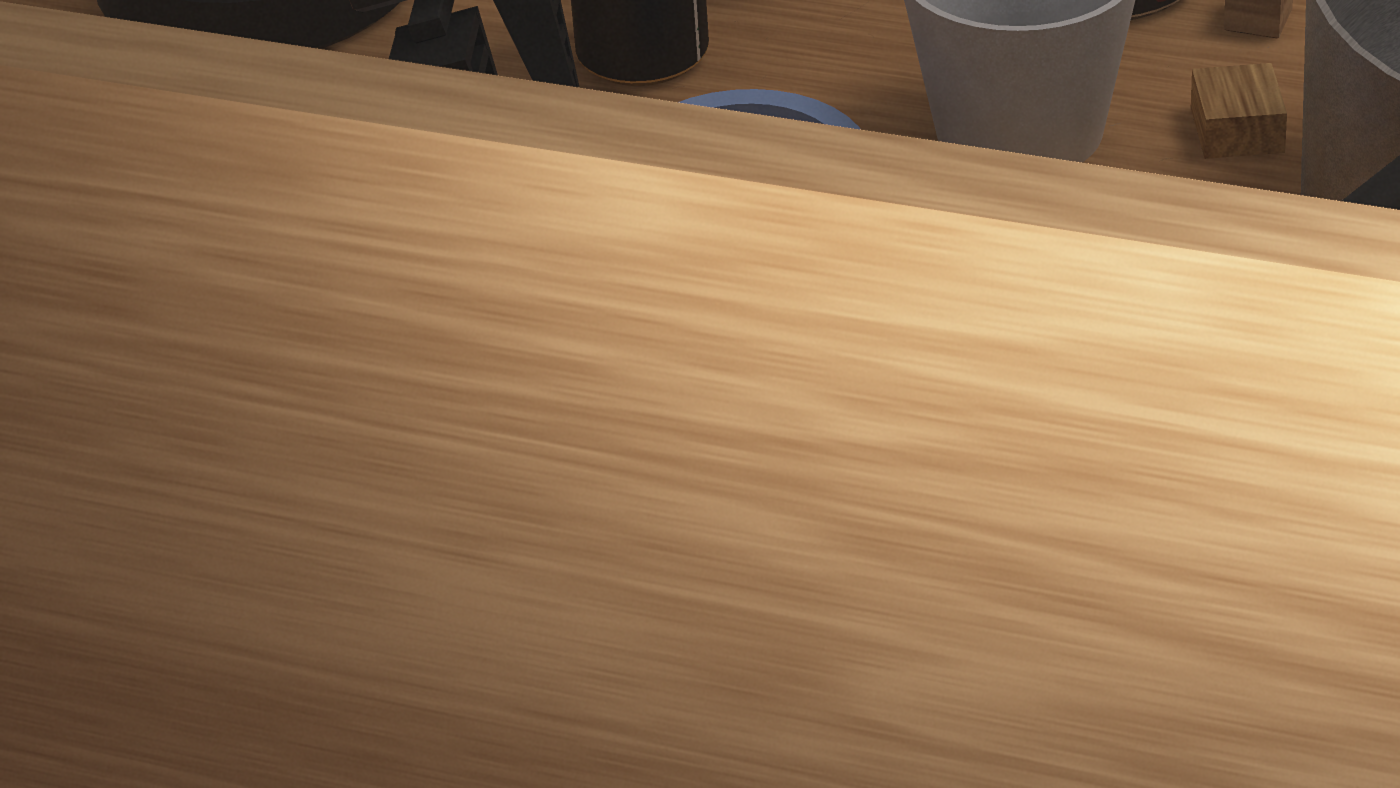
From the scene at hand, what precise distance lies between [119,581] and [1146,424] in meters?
0.237

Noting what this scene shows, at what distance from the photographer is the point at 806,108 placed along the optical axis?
4.434 feet

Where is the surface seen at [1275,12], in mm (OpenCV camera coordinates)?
(225, -149, 1404)

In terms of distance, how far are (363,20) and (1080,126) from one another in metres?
0.302

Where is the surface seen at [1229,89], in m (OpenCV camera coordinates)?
(0.200, -0.115, 1.356)

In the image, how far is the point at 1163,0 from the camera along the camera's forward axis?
1.424 meters

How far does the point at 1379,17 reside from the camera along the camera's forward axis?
132.8 centimetres

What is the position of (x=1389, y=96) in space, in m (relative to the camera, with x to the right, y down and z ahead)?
(0.229, -0.099, 1.192)

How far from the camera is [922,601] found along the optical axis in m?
0.684

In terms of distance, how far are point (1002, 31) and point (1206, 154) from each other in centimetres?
10.8

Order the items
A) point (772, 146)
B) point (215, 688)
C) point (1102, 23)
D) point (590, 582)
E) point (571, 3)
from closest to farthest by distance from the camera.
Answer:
point (772, 146)
point (590, 582)
point (215, 688)
point (1102, 23)
point (571, 3)

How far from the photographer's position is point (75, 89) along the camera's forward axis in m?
0.675

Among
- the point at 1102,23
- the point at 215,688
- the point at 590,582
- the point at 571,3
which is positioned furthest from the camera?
the point at 571,3

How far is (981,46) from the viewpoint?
1302 millimetres

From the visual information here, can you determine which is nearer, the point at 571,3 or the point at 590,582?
the point at 590,582

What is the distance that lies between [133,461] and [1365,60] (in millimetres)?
586

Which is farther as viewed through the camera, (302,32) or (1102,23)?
(302,32)

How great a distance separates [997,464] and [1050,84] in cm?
67.3

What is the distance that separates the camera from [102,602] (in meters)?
0.765

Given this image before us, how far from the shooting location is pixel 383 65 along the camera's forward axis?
2.197ft

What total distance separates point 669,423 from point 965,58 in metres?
0.654

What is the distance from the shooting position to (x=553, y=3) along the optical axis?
40.58 inches
